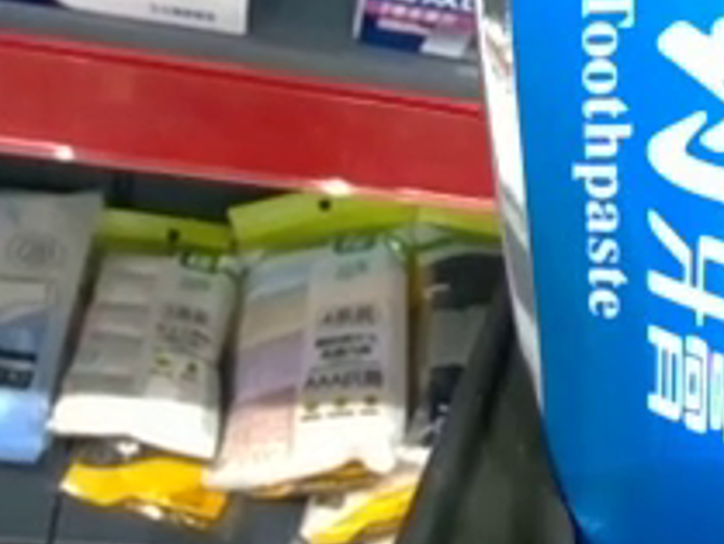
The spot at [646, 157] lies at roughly 7.4 cm from the camera.
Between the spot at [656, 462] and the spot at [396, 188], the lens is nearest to the spot at [656, 462].
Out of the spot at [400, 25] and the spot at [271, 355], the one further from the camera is the spot at [271, 355].
